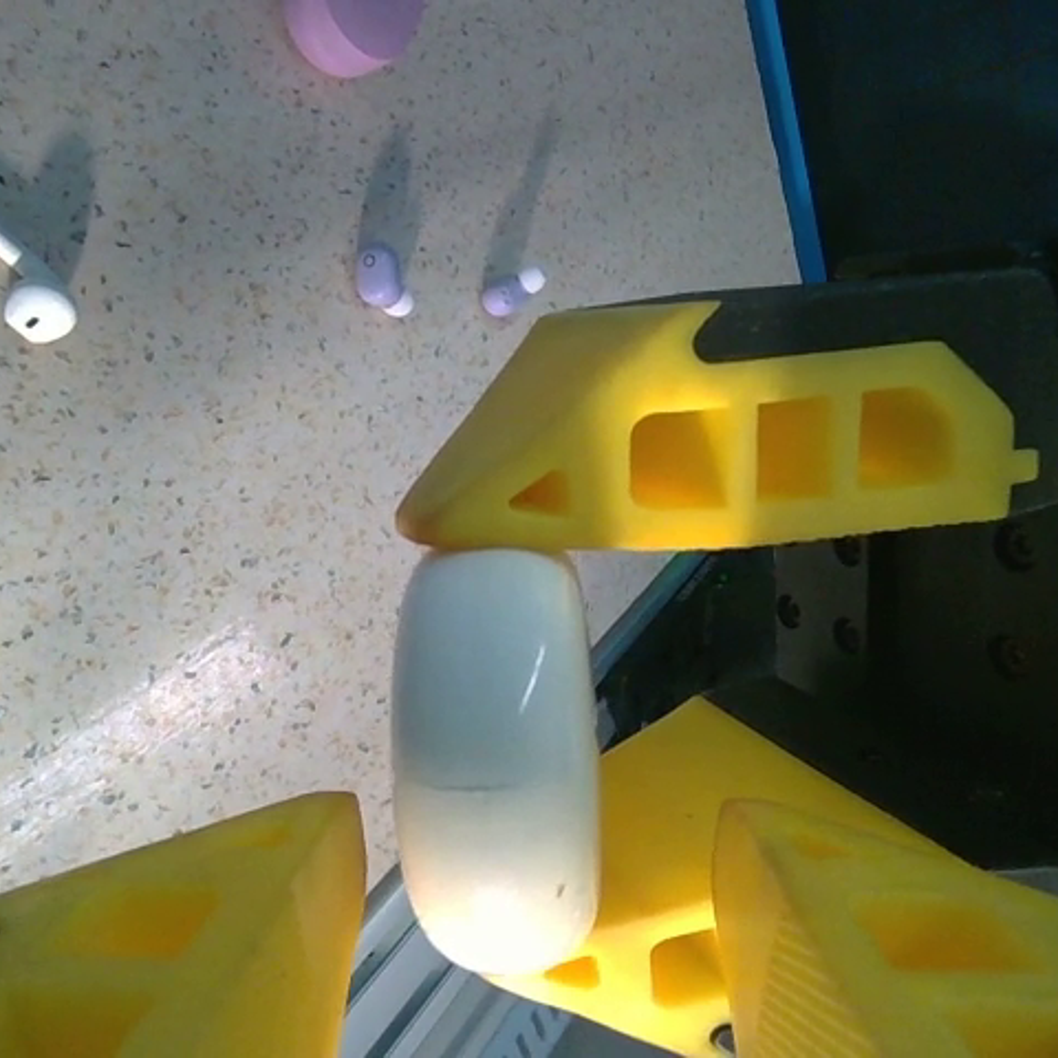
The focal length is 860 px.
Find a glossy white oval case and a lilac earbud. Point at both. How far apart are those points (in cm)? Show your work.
Glossy white oval case: pixel (494, 695), depth ≈ 7.9 cm
Lilac earbud: pixel (378, 265), depth ≈ 29.1 cm
Gap across the image ≈ 11.5 cm
Depth gap = 29.1 - 7.9 = 21.2 cm
Distance = √(gap across the image² + depth gap²) = √(11.5² + 21.2²) = 24.1 cm
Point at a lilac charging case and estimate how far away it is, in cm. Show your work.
Position in the image: (347, 38)
Edges: (294, 38), (411, 38)
Size in pixels = 411 - 294 = 117 px
Real size ≈ 3.8 cm
Distance from the camera = focal length × real size / size in pixels = 860 × 3.8 / 117 = 27.9 cm
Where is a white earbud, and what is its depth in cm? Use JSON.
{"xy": [38, 309], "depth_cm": 21.0}
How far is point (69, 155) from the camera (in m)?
0.225
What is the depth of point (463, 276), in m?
0.341
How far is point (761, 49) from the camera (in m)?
0.600
